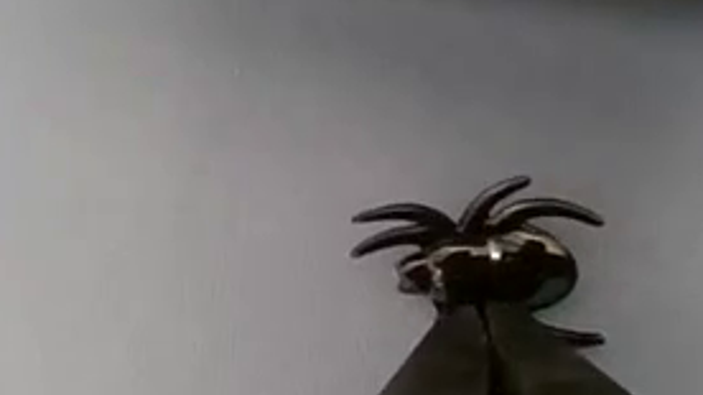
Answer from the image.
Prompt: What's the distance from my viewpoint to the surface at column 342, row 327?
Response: The camera is separated from the surface at column 342, row 327 by 5 in.

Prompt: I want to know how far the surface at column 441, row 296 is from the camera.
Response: The surface at column 441, row 296 is at a depth of 4 in.

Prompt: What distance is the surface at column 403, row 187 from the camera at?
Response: The camera's distance to the surface at column 403, row 187 comes out to 5 in.

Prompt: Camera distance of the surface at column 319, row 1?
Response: From the viewpoint of this photo, the surface at column 319, row 1 is 5 in away.

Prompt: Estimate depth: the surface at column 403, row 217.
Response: In this image, the depth of the surface at column 403, row 217 is roughly 5 in.

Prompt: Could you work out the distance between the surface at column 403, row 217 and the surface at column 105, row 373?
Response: The surface at column 403, row 217 and the surface at column 105, row 373 are 2 in apart.

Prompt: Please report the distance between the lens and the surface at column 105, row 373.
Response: The camera's distance to the surface at column 105, row 373 comes out to 5 in.

